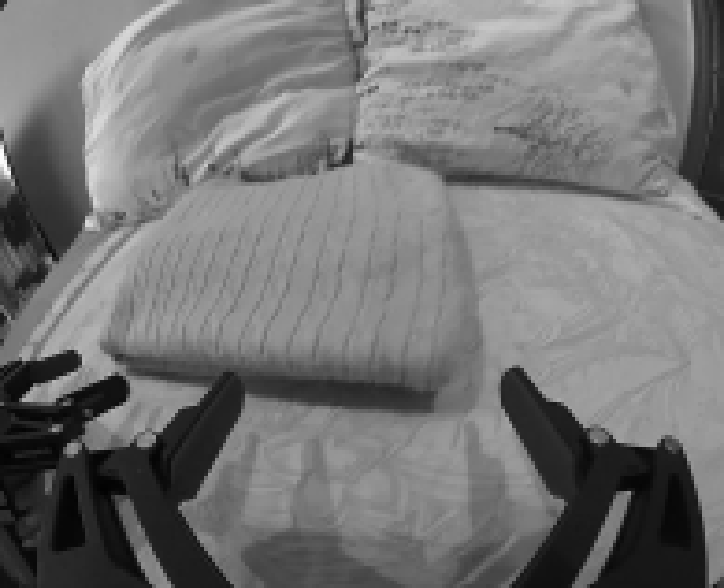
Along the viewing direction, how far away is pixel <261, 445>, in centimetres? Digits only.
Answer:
13.6
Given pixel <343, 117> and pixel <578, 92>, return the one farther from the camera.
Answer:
pixel <343, 117>
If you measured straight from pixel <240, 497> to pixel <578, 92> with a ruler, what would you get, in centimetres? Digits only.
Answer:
40.9
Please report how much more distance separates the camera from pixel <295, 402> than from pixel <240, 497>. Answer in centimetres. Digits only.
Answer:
3.8
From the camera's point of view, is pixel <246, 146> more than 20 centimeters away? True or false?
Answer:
True
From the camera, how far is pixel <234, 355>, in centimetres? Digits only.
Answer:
14.1
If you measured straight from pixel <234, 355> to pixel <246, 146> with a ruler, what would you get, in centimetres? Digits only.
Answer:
27.8
